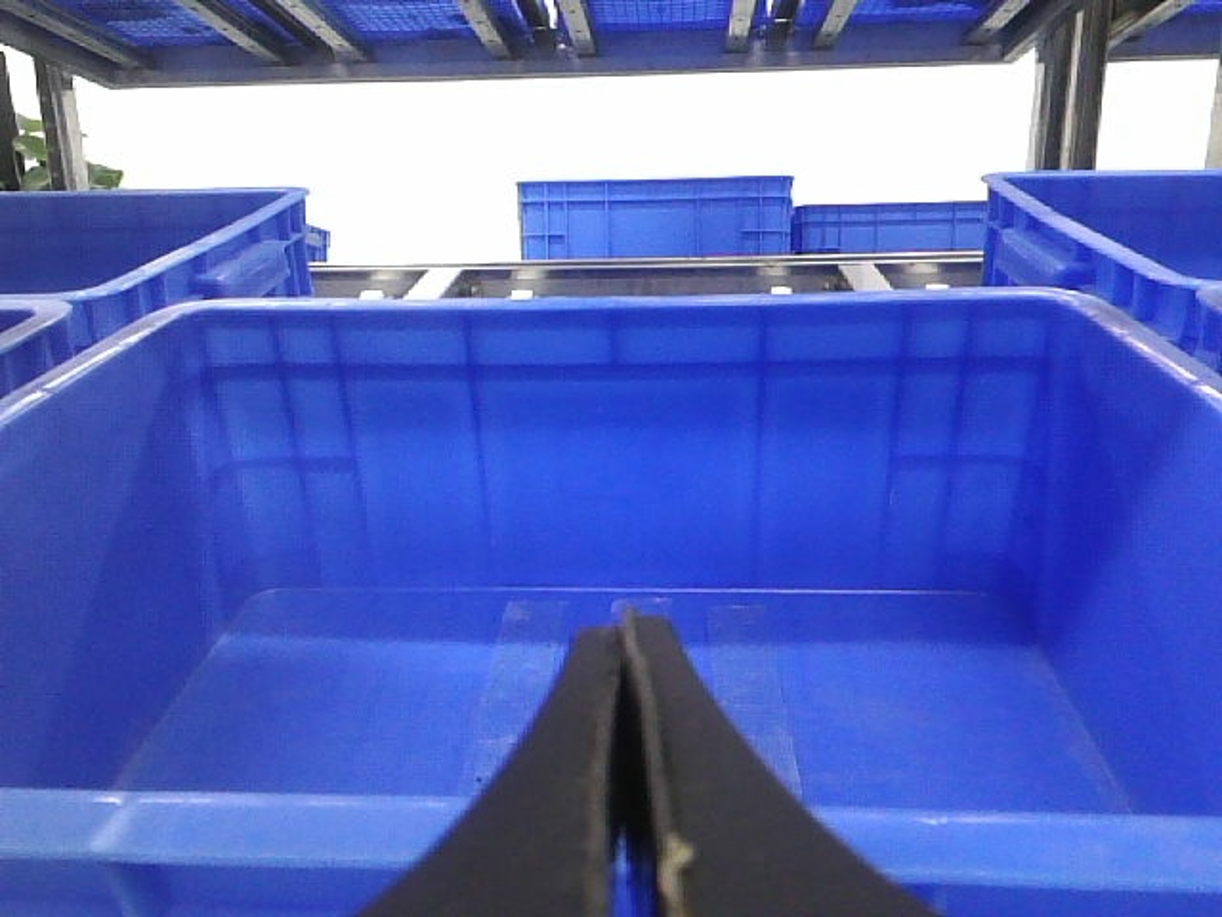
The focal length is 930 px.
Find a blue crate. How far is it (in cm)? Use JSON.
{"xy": [663, 218], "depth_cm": 134.4}
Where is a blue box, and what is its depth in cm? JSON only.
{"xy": [121, 256], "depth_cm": 75.7}
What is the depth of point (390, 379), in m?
0.444
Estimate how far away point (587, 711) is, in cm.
9.1
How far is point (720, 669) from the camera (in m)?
0.426
